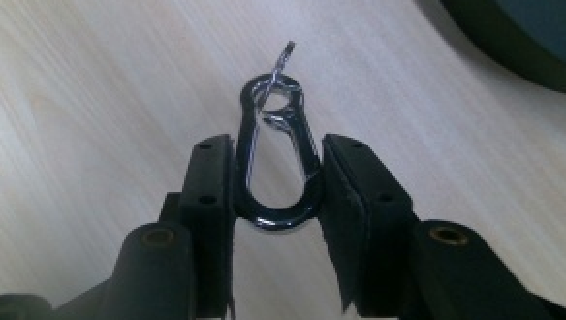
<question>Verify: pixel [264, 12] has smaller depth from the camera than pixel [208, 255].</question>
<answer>No.</answer>
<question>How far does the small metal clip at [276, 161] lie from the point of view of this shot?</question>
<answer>Approx. 169mm.</answer>
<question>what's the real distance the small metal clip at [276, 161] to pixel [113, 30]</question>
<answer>Approx. 84mm.</answer>
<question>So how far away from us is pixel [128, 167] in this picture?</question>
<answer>Approx. 168mm.</answer>
